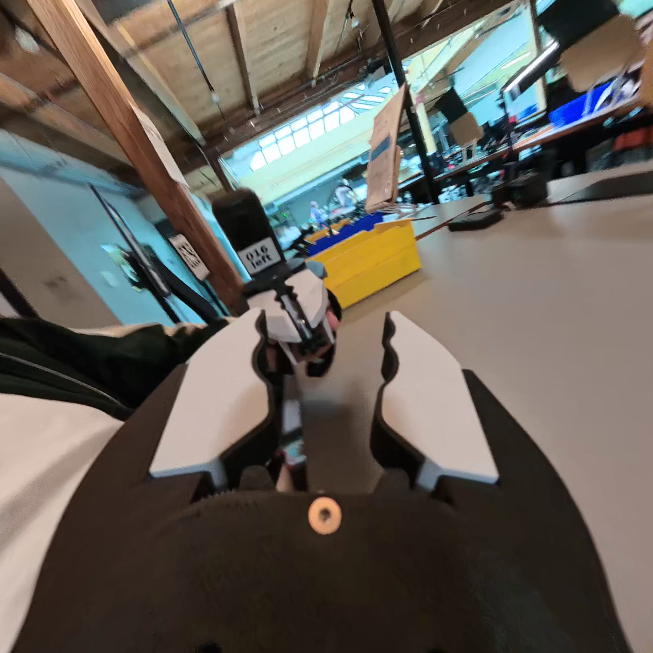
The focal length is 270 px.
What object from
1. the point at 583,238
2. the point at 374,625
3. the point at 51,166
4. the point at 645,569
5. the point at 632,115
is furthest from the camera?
the point at 51,166

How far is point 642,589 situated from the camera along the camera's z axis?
0.366 ft

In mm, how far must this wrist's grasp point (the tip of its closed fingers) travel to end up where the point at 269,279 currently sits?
142

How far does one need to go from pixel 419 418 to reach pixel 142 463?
6.8 cm

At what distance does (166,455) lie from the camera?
64 mm

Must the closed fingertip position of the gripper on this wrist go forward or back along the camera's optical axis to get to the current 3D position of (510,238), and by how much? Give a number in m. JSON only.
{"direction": "forward", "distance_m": 0.354}

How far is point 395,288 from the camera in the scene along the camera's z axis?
541mm

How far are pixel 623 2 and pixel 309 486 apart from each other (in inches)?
323.26

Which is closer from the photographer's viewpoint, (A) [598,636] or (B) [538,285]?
(A) [598,636]

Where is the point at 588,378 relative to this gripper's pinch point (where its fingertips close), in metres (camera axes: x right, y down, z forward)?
(0.192, 0.045, 0.055)

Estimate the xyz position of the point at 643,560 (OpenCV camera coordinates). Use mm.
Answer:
(136, 100, 118)

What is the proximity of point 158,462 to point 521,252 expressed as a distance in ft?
1.713

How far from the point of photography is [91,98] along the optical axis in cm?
149.6

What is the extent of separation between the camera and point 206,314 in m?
1.123

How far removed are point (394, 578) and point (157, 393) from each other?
0.240ft

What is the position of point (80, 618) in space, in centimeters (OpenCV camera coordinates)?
(-3.5, 4.2, 3.9)

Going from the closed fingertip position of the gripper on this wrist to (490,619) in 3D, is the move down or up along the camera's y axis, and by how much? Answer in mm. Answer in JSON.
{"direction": "down", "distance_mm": 50}

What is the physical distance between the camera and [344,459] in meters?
0.235

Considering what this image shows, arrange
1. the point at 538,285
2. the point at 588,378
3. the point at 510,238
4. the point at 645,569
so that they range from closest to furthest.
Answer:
the point at 645,569
the point at 588,378
the point at 538,285
the point at 510,238

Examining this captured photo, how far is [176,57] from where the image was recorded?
346.3 cm

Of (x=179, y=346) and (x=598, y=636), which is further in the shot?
(x=179, y=346)

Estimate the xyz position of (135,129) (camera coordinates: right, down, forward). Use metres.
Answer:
(-1.087, -1.118, 1.557)

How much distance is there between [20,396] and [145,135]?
1.890 meters

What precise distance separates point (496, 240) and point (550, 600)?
59.5 cm

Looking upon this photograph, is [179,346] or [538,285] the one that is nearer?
[538,285]

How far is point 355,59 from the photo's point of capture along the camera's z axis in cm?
486.1

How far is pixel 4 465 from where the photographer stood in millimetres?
207
